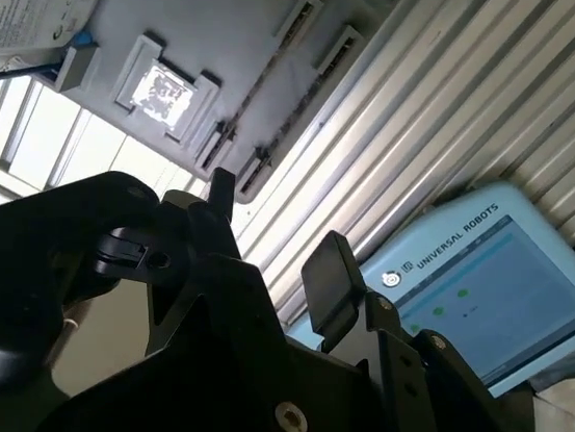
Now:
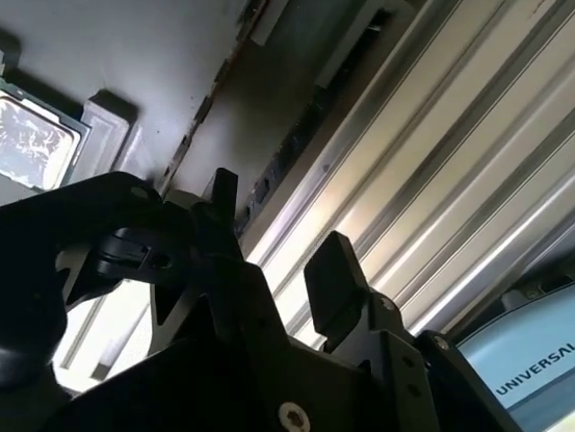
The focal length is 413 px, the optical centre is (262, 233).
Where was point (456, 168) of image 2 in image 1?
[394, 126]
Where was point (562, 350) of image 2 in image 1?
[453, 238]
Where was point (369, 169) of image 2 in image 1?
[345, 124]
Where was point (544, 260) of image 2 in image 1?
[449, 189]
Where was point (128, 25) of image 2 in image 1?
[223, 37]
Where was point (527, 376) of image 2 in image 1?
[435, 255]
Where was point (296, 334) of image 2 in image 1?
[298, 231]
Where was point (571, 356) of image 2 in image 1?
[459, 243]
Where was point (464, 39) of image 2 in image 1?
[396, 54]
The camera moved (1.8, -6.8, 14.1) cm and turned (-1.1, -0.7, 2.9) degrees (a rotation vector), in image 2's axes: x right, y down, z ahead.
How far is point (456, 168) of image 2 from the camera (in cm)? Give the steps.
Match in image 1: (394, 126)
Lens distortion: small
With the camera's turn undone = (394, 126) rotated by (1.1, 0.7, -2.9) degrees = (394, 110)
Parallax in x = 394 - 456 = -62 px
Pixels from centre = 394 - 262 = 132 px
Depth = (focal length * move right - pixels from centre * move ahead) / parallax = (413 * 1.8 - 132 * 14.1) / (-62) = (743.4 - 1861.2) / (-62) = -1117.8 / (-62) = 18.0 cm
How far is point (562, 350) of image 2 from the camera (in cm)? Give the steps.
Match in image 1: (453, 238)
Lens distortion: small
With the camera's turn undone = (453, 238) rotated by (1.1, 0.7, -2.9) degrees = (459, 220)
Parallax in y = 220 - 350 = -130 px
Pixels from centre = 220 - 233 = -13 px
Depth = (focal length * move down - pixels from centre * move ahead) / parallax = (413 * (-6.8) - (-13) * 14.1) / (-130) = (-2808.4 - (-183.3)) / (-130) = -2625.1 / (-130) = 20.2 cm
